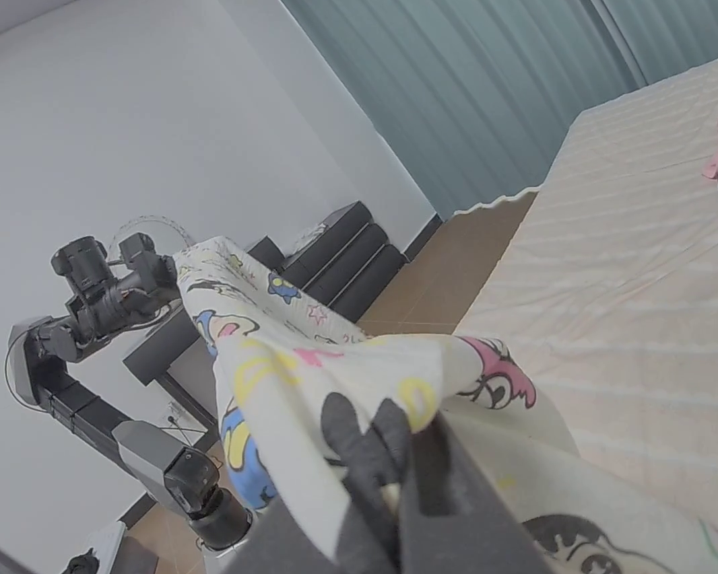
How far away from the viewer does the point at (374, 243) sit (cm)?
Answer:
The point at (374, 243) sits about 228.9 centimetres away.
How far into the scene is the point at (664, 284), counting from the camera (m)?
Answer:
Approximately 0.458 metres.
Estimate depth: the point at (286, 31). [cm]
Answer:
192.7 centimetres from the camera.
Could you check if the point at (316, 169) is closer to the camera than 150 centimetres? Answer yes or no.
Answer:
no
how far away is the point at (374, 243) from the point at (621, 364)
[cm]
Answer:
approx 191.6 centimetres
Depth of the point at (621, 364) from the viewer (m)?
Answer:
Roughly 0.439 metres from the viewpoint.
